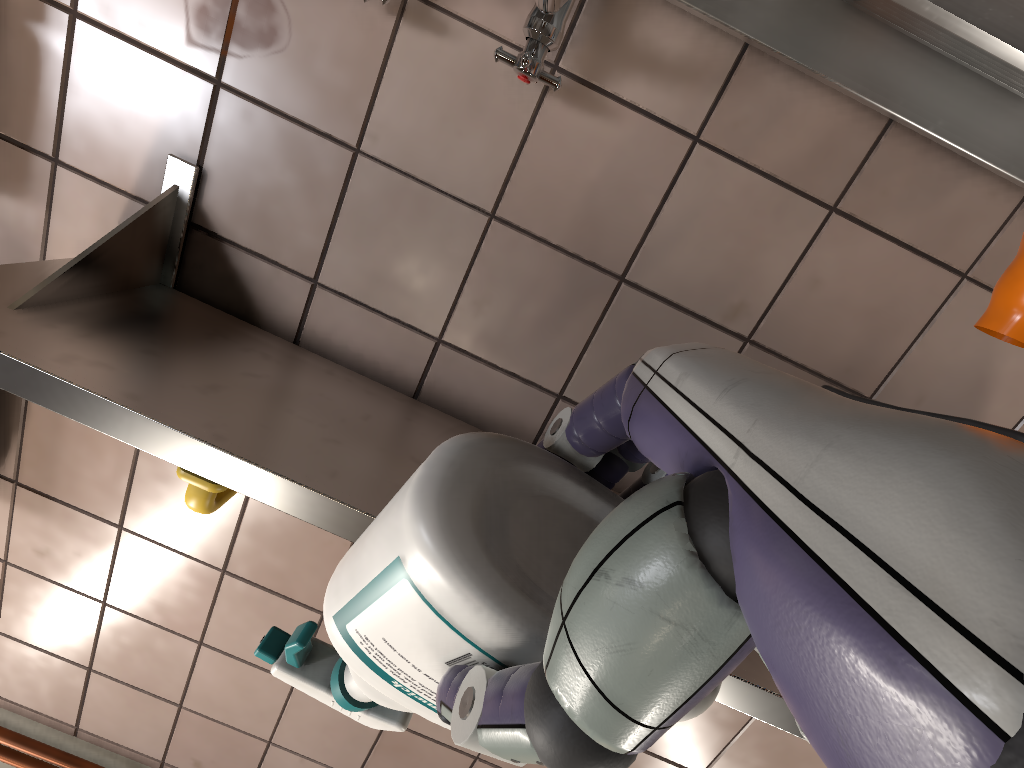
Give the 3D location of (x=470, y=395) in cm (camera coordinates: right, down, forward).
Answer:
(-5.4, 1.5, 65.7)

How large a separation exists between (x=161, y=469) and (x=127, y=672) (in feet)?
1.413

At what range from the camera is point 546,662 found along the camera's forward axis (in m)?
0.092

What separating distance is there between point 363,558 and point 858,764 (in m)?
0.131

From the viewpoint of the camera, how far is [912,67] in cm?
48.9

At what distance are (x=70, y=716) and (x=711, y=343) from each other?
127.6 cm

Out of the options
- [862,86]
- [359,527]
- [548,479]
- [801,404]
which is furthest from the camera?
[862,86]

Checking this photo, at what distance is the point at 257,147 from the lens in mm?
582

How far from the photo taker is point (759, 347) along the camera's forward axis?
1.992ft

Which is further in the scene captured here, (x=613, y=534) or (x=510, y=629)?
(x=510, y=629)

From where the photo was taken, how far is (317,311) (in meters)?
0.639

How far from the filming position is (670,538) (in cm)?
7.7

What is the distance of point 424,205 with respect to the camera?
1.924ft

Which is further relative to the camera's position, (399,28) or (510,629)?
(399,28)

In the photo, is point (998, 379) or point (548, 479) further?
point (998, 379)

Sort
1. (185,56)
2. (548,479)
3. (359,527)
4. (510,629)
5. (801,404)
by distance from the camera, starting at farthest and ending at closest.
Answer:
(185,56), (359,527), (548,479), (510,629), (801,404)

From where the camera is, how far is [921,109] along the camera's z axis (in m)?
0.500

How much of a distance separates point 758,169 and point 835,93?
0.095m

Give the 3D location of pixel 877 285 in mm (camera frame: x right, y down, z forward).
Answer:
(411, -111, 571)

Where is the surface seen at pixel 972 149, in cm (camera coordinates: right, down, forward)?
(46.0, -23.4, 50.7)

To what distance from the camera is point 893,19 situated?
0.471 m

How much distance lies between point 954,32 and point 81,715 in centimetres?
157.0

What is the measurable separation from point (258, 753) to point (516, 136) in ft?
3.627
